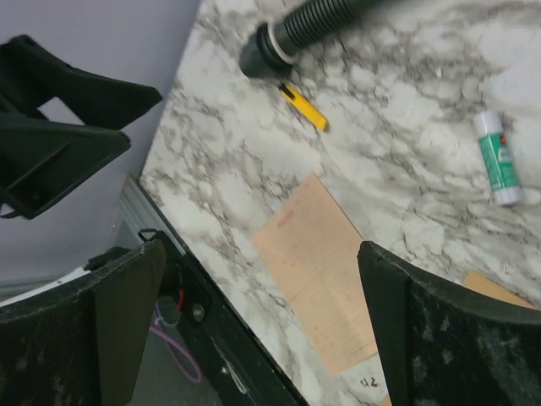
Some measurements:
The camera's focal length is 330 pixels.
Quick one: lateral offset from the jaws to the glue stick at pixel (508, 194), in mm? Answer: right: 200
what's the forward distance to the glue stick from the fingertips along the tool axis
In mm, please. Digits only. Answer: 99
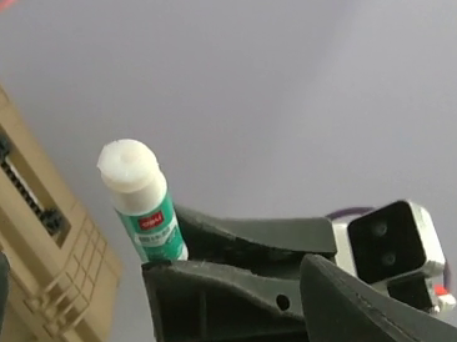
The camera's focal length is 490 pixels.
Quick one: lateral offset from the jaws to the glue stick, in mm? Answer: left: 5
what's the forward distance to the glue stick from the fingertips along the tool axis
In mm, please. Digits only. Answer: 18
